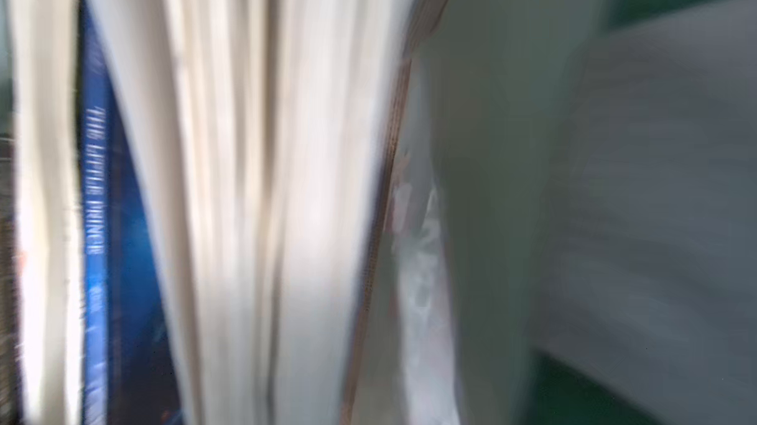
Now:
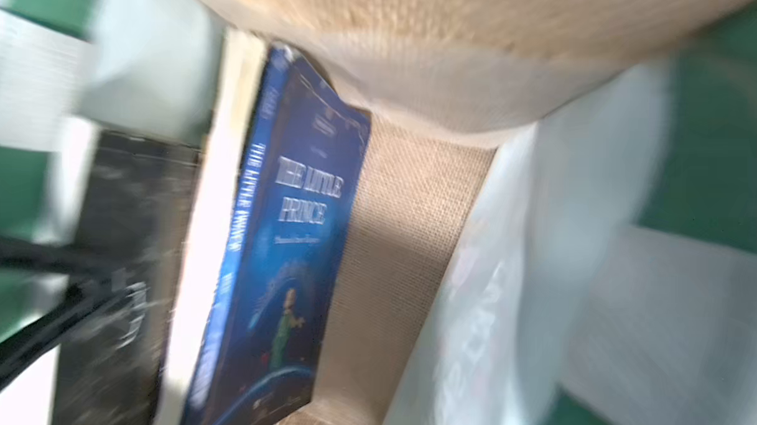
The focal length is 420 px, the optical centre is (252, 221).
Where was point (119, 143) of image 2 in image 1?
moved
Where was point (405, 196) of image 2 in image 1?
hidden
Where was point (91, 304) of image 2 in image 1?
moved
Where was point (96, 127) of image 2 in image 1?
moved
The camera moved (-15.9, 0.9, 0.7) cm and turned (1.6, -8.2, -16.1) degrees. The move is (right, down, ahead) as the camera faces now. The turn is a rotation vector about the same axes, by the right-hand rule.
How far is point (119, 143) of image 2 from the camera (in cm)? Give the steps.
In image 1: it moved, so can't triangulate
Estimated depth: about 15.9 cm
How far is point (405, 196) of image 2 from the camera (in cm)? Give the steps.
In image 1: hidden, so can't triangulate
Estimated depth: about 31.0 cm
